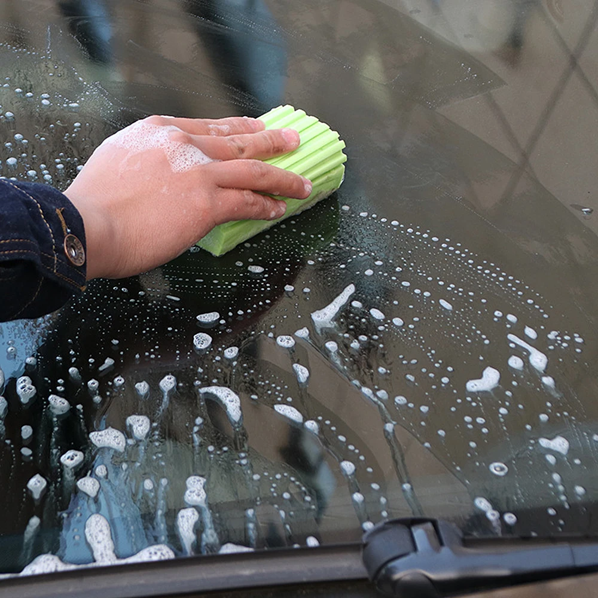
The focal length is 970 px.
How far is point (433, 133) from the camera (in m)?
0.794
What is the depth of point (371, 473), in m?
0.581
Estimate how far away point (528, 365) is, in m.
0.636
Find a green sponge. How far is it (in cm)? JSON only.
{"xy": [299, 161], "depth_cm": 71.8}
